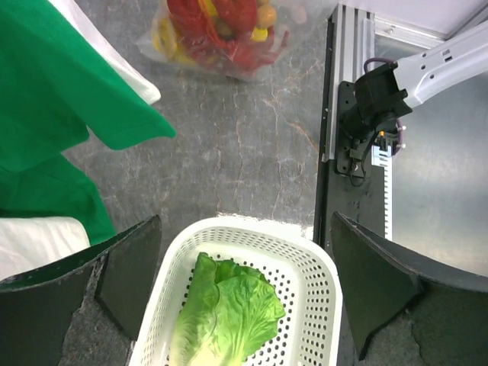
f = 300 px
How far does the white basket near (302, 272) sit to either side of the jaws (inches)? 3.4 inches right, more or less.
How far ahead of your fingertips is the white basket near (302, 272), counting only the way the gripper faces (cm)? 10.9 centimeters more.
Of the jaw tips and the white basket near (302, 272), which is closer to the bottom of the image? The white basket near (302, 272) is nearer the bottom of the image than the jaw tips.
